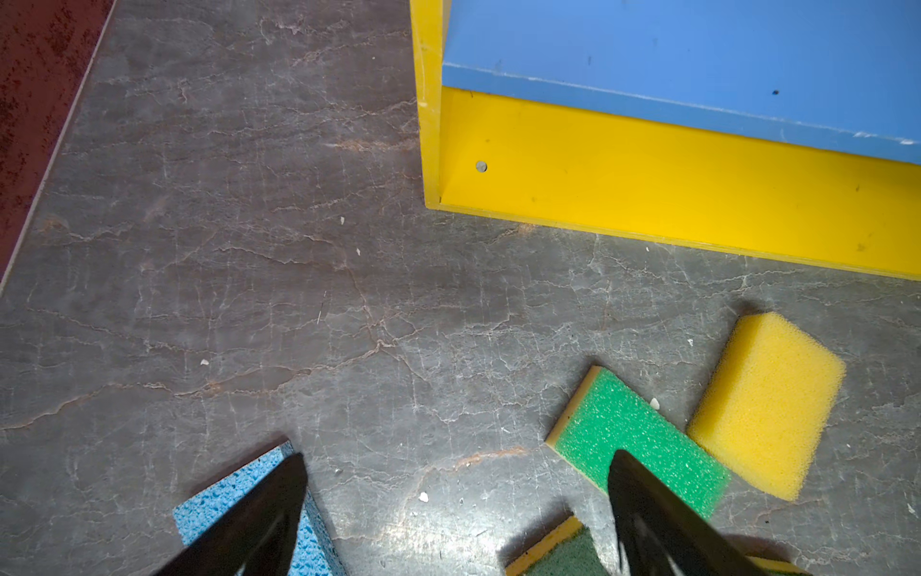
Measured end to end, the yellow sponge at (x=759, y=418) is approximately 0.114 m.
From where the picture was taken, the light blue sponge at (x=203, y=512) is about 0.213 m away.
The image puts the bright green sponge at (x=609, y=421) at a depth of 0.234 m.
